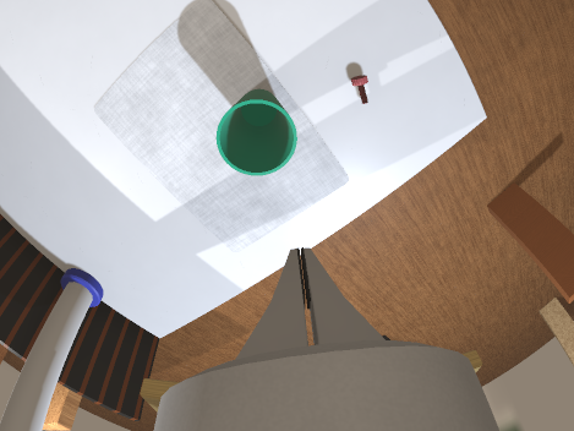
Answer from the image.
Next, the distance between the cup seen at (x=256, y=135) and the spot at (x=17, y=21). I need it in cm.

38.1

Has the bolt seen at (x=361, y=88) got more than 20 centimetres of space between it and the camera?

yes

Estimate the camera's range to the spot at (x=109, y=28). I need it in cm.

26.0

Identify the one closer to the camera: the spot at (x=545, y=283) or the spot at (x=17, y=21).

spot at (x=17, y=21)

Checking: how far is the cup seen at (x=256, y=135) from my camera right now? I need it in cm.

32.0

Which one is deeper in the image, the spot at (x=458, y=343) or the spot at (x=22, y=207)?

spot at (x=458, y=343)

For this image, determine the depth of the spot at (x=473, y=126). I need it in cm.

36.0

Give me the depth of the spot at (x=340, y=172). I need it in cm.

38.6

